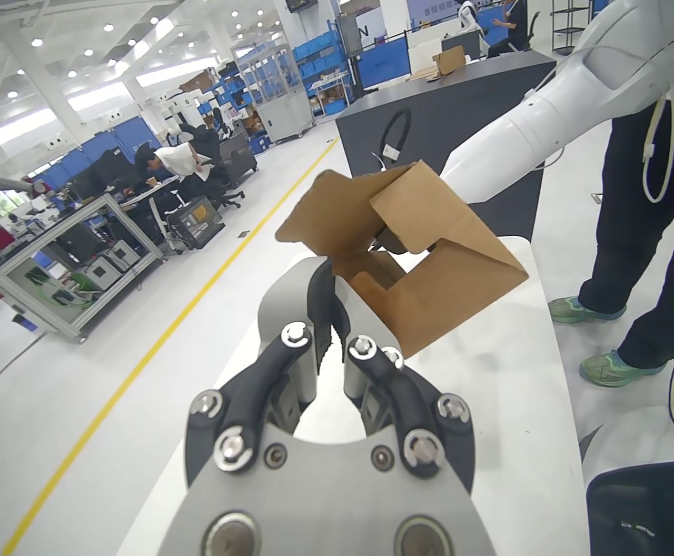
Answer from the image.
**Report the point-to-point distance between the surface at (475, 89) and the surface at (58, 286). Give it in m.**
3.35

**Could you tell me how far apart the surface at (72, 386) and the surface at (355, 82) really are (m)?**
6.74

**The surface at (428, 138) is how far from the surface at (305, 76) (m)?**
5.95

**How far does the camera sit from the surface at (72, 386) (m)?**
1.82

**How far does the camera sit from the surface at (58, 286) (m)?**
2.16

